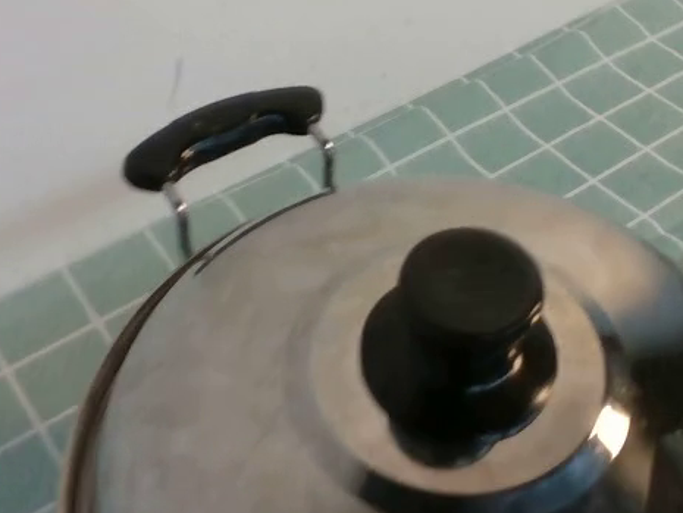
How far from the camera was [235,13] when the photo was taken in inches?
19.04

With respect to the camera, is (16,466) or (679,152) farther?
(679,152)

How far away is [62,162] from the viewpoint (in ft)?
1.636

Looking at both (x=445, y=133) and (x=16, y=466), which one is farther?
(x=445, y=133)

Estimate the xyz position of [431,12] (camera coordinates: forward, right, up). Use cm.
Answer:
(57.0, 5.7, 15.6)

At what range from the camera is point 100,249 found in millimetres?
562

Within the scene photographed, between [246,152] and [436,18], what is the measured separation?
15.2cm

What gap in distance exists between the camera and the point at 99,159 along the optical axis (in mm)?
509

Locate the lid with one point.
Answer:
(232, 410)

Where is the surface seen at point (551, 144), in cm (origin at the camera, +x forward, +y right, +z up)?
(65.0, 15.4, 8.2)

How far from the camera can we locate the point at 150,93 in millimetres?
493

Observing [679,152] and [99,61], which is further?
[679,152]

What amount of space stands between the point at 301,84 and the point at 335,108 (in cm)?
3.9

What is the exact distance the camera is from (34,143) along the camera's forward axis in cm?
47.9

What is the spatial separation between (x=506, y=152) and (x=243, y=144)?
12.35 inches

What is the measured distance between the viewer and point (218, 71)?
0.505 m

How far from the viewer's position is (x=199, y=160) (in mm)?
349

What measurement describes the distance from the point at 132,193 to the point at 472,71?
26.4 cm
